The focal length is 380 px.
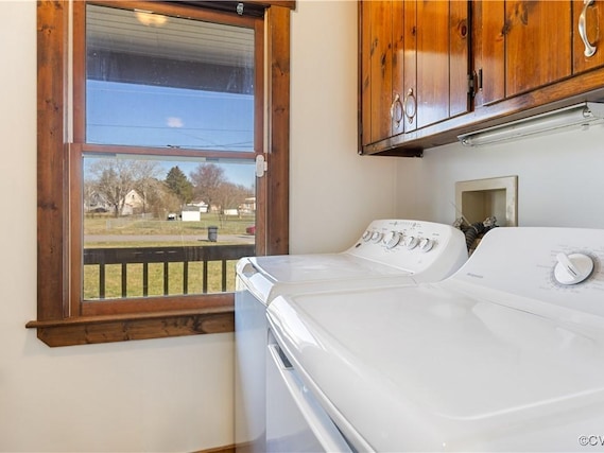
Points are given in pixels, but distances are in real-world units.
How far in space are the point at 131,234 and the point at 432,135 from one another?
126cm

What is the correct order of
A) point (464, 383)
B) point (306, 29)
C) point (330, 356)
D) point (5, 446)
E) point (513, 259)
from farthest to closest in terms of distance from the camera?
point (306, 29) > point (5, 446) > point (513, 259) > point (330, 356) > point (464, 383)

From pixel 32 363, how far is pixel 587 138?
201cm

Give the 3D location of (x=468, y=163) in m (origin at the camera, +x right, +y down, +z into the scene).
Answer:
(0.65, -0.24, 1.46)

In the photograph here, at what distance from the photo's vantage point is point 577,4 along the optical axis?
760 millimetres

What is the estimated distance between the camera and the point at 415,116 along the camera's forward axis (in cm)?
130

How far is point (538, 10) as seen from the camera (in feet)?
2.76

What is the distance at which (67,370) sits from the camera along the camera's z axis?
1.48 meters

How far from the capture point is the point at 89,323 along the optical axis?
148cm

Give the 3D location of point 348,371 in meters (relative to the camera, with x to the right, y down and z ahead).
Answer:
(0.07, 0.21, 0.54)

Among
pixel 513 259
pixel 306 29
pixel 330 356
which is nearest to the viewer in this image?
pixel 330 356

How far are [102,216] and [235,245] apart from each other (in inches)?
22.0

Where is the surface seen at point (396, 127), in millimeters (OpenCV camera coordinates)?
(358, -374, 1436)

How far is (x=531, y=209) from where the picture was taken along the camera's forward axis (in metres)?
1.20

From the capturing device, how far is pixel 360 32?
5.82 ft

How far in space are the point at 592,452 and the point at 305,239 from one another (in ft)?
4.72

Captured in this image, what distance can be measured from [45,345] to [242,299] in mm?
804

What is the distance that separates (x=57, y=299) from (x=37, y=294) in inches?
2.8

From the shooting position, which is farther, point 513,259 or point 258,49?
point 258,49

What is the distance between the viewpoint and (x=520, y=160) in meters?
1.24

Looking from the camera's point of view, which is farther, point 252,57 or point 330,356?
point 252,57

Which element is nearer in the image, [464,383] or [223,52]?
[464,383]

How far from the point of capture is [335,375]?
55 cm
